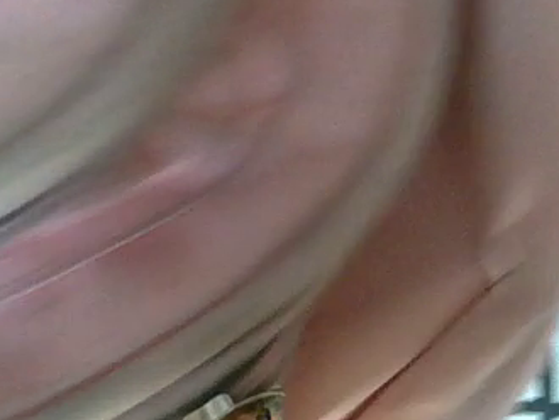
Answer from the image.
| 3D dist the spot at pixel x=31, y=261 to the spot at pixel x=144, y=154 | 4.0 cm |
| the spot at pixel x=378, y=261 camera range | 16.2 cm |
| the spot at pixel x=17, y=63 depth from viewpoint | 16.1 cm |
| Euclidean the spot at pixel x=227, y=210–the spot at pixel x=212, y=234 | 0.7 cm |
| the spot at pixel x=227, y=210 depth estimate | 15.7 cm |
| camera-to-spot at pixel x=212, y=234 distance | 15.7 cm |
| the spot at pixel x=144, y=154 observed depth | 16.2 cm |
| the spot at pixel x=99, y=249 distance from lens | 16.5 cm |
